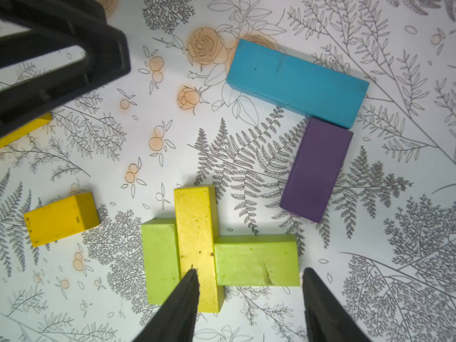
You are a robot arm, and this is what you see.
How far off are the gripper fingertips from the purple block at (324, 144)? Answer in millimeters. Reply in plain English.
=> Approximately 87 mm.
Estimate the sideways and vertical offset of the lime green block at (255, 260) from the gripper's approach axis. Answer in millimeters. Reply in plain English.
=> The sideways and vertical offset from the gripper's axis to the lime green block at (255, 260) is 5 mm to the right and 31 mm down.
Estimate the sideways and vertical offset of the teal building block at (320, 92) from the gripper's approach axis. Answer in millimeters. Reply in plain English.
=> It's 46 mm to the right and 70 mm up in the gripper's frame.
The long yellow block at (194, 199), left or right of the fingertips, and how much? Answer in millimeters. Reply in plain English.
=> Should be 40 mm to the left.
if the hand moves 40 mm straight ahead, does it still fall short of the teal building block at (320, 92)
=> yes
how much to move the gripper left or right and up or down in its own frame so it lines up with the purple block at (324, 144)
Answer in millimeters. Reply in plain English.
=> The in-plane displacement from the gripper axis to the purple block at (324, 144) amounts to 49 mm to the right and 42 mm up.
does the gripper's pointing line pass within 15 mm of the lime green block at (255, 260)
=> no
